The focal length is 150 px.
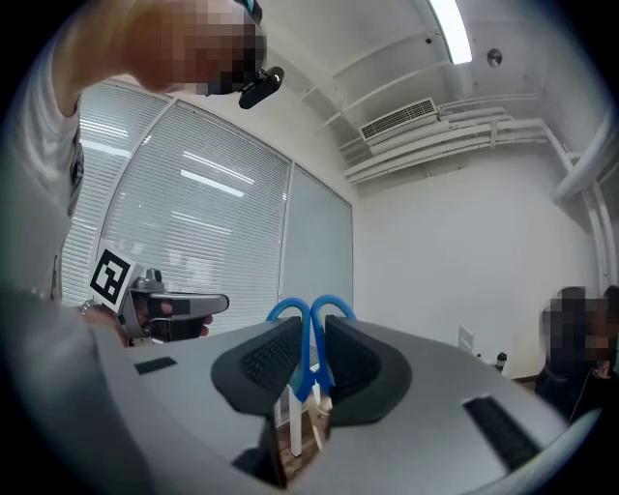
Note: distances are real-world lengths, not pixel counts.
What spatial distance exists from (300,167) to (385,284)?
1.611 metres

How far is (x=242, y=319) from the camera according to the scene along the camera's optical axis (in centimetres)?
79.4

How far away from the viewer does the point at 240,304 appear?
80.2cm

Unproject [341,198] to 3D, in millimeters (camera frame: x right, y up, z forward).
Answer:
(381, 588, 1742)

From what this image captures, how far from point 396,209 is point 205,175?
2024 millimetres

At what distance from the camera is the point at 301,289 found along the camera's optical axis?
3.755ft

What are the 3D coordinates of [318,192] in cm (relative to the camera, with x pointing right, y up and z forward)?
(7.7, 54.2, 143.6)

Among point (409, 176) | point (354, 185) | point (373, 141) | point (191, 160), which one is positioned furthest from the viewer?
point (354, 185)

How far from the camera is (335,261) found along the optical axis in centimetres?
153.5

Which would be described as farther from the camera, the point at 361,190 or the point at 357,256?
the point at 361,190

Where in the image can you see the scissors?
[309, 317]

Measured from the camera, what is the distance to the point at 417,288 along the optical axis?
4.509 ft

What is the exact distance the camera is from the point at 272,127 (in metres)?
1.071

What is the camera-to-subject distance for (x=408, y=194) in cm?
163.9

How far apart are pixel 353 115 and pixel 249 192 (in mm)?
1713

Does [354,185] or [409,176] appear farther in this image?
[354,185]

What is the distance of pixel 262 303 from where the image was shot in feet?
2.955

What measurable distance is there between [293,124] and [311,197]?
2.744 ft
